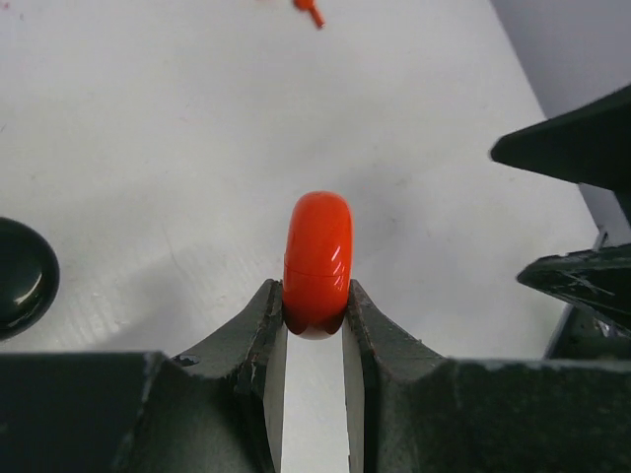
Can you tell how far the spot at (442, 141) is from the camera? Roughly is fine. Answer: It's roughly 15 in from the lens.
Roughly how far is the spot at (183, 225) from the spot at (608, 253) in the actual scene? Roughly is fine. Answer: Straight line: 8 in.
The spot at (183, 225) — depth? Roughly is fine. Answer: Close to 8 in.
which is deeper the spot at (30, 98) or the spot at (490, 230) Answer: The spot at (490, 230) is more distant.
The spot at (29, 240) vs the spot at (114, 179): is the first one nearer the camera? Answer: Yes.
